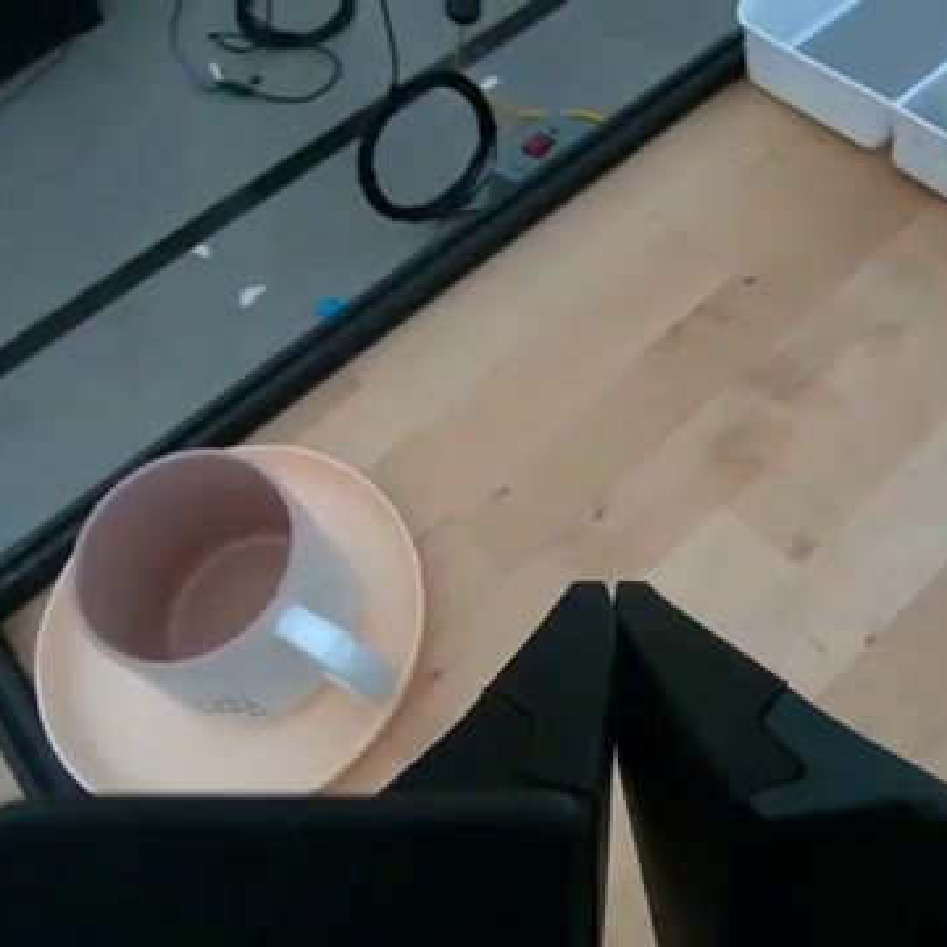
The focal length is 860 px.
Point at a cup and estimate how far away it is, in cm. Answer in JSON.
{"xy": [217, 593], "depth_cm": 41.7}
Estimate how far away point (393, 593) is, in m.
0.410
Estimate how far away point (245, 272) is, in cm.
172.2
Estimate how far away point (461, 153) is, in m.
1.752
